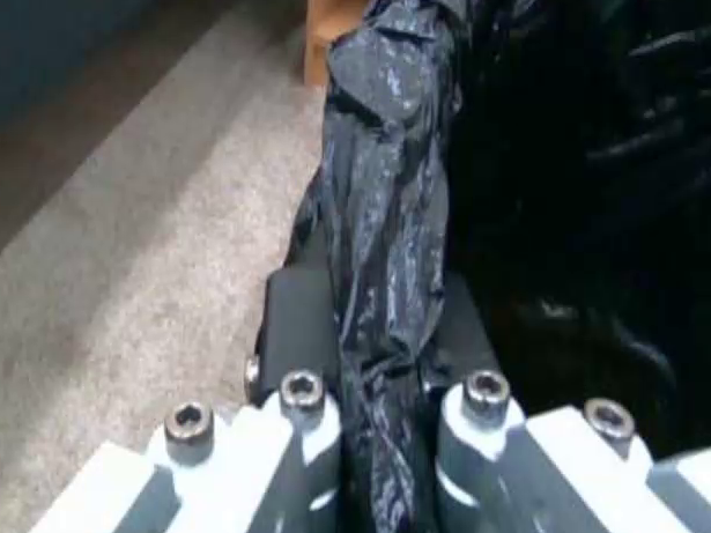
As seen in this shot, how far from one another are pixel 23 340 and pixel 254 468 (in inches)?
22.63

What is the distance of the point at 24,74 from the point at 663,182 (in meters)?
0.468

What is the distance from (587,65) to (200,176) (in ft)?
2.109

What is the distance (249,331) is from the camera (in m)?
0.594

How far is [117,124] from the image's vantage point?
2.675 feet

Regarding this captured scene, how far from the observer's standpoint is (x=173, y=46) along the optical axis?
98.9cm

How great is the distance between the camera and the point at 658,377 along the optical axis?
223mm

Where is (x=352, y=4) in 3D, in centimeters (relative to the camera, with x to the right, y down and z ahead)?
(-0.7, -35.7, 101.8)

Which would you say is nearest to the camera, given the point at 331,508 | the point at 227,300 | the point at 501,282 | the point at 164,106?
the point at 331,508

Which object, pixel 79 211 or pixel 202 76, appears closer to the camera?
pixel 79 211

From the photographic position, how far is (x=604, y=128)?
0.192 m

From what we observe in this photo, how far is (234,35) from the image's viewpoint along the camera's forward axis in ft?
3.398

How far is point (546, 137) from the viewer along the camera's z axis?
0.620 feet

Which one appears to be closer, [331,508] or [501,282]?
[331,508]

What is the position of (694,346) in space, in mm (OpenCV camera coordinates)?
(124, 22, 218)

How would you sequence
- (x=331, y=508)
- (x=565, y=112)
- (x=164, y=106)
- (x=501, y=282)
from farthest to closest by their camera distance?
1. (x=164, y=106)
2. (x=501, y=282)
3. (x=565, y=112)
4. (x=331, y=508)

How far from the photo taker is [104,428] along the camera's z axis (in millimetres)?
500

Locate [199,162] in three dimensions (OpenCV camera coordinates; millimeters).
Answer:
(-219, -110, 771)

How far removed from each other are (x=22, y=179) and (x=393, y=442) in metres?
0.773

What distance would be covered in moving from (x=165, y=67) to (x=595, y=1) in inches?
34.99

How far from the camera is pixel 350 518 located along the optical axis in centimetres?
9.2

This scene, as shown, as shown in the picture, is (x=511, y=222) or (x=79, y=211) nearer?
(x=511, y=222)

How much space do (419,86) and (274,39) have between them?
975 millimetres
